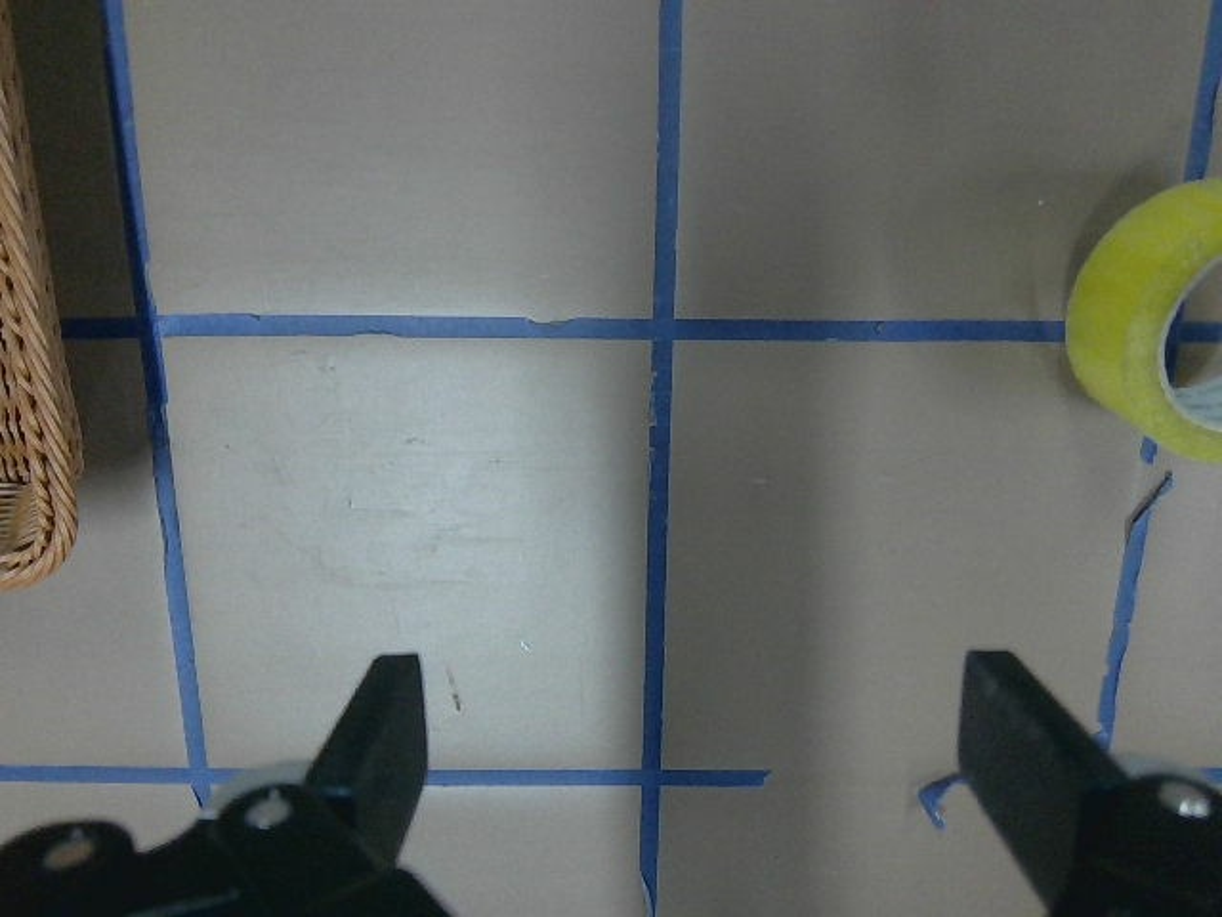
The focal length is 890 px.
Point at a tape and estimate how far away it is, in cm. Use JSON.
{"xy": [1135, 281], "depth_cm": 37.2}
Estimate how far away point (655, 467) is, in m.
0.438
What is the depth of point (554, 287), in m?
0.416
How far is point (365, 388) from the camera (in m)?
0.428
